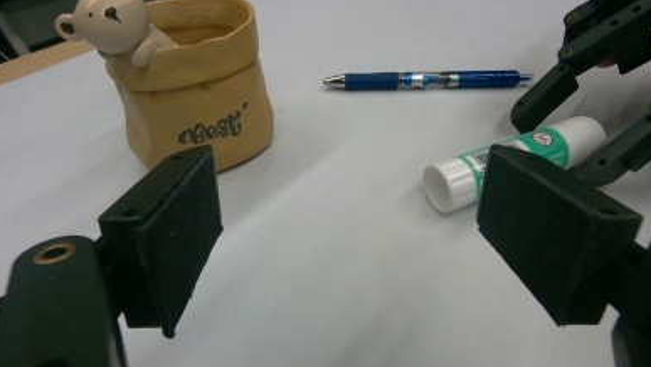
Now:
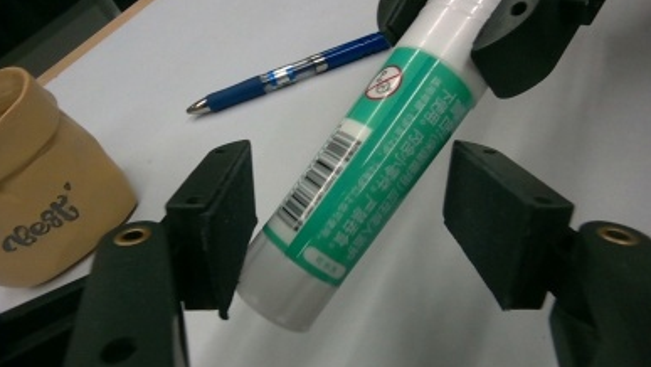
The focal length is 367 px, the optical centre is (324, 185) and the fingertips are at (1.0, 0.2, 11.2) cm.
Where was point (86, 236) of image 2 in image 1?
[234, 153]
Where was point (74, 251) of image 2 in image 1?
[223, 161]
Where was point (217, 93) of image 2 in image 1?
[357, 75]
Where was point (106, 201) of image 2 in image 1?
[257, 131]
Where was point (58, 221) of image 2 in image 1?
[225, 131]
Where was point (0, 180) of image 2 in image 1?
[210, 81]
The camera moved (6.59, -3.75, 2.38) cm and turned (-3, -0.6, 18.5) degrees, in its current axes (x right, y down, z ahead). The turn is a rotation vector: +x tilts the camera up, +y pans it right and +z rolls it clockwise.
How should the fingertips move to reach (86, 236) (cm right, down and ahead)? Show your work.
In image 1: (234, 153)
Lens distortion: small
Without the rotation = (234, 153) rotated by (3, 0.6, -18.5) degrees = (229, 164)
Shift in x = 229 − 86 = 143 px
Pixels from centre = 229 − 324 = -95 px
Depth = (focal length × move right − pixels from centre × move ahead) / shift = (367 × 6.59 − (-95) × 2.38) / 143 = (2418.53 − (-226.1)) / 143 = 2644.63 / 143 = 18.5 cm
Right of the camera = (x − centre x) × depth / focal length = (86 − 324) × 18.5 / 367 = -12.0 cm
Down from the camera = (y − centre y) × depth / focal length = (236 − 185) × 18.5 / 367 = 2.6 cm
Offset = (right, down, depth) − fingertips = (-12.0, 2.6, 18.5) − (1.0, 0.2, 11.2) = (-13.0, 2.4, 7.3) cm
Between the fingers? no
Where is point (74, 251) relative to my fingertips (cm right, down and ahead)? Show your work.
In image 1: (223, 161)
Lens distortion: small
Without the rotation = (223, 161) rotated by (3, 0.6, -18.5) degrees = (221, 175)
Shift in x = 221 − 74 = 147 px
Pixels from centre = 221 − 324 = -103 px
Depth = (focal length × move right − pixels from centre × move ahead) / shift = (367 × 6.59 − (-103) × 2.38) / 147 = (2418.53 − (-245.14)) / 147 = 2663.67 / 147 = 18.1 cm
Right of the camera ≈ -12.5 cm
Down from the camera ≈ 3.3 cm
Offset = (right, down, depth) − fingertips = (-12.5, 3.3, 18.1) − (1.0, 0.2, 11.2) = (-13.5, 3.1, 6.9) cm
Between the fingers? no
